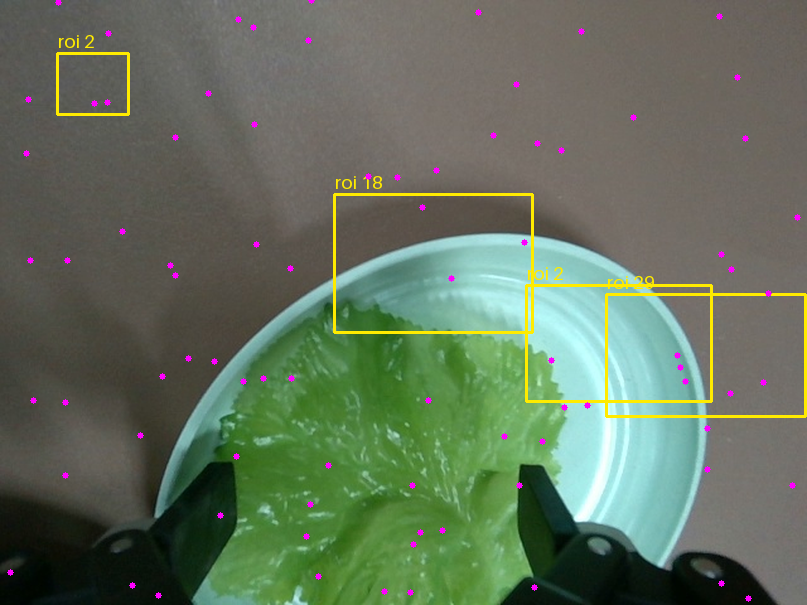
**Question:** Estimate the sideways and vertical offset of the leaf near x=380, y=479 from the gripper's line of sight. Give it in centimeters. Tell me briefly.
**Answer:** Slide 0.2 centimetres to the right and 0.8 centimetres up.

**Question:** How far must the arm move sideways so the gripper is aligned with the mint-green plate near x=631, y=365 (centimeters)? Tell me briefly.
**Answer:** Best guess: 9.5 centimetres to the right.

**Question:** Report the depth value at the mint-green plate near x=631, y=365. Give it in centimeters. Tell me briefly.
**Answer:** The depth is 18.5 centimetres.

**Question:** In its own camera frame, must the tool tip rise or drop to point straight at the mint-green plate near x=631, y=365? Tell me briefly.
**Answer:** Head up to aim at the mint-green plate near x=631, y=365.

